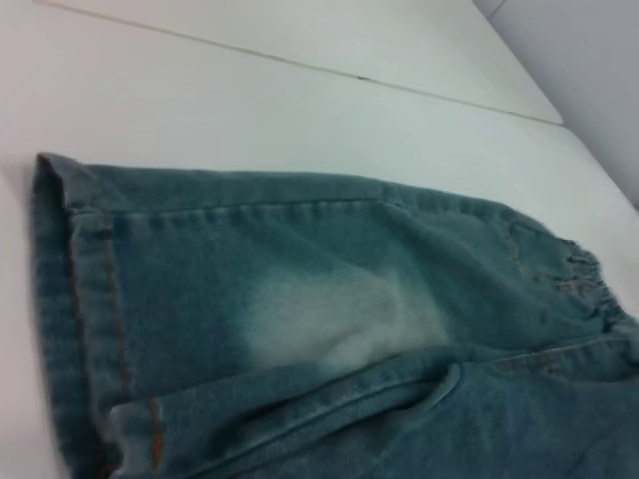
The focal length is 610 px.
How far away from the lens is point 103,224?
0.940 feet

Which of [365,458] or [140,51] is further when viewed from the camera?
[140,51]

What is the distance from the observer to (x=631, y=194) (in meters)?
0.899

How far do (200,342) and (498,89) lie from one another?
65.9cm

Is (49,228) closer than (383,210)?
Yes

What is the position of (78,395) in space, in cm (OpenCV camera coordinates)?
(-9.1, 5.9, 23.8)

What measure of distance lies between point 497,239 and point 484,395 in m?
0.186

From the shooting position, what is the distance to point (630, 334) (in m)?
0.491

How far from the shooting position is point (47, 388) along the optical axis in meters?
0.233

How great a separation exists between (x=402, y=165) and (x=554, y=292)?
0.543 ft

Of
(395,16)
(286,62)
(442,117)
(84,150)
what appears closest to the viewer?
(84,150)

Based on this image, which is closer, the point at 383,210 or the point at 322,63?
the point at 383,210

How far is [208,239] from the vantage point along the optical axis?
0.325 meters

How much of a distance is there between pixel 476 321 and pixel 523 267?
4.24 inches

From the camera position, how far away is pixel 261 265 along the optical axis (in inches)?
13.28

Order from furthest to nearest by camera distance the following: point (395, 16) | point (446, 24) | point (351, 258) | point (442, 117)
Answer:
point (446, 24) → point (395, 16) → point (442, 117) → point (351, 258)

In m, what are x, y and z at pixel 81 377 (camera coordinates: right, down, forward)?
(-0.091, 0.053, 0.242)

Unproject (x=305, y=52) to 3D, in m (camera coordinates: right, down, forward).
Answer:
(-0.007, -0.169, 0.540)

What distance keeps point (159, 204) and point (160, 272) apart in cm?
4.1

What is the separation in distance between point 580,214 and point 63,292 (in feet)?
2.013

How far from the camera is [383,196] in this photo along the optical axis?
0.442m

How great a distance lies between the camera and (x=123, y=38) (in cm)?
39.4

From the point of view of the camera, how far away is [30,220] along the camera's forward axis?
272 mm
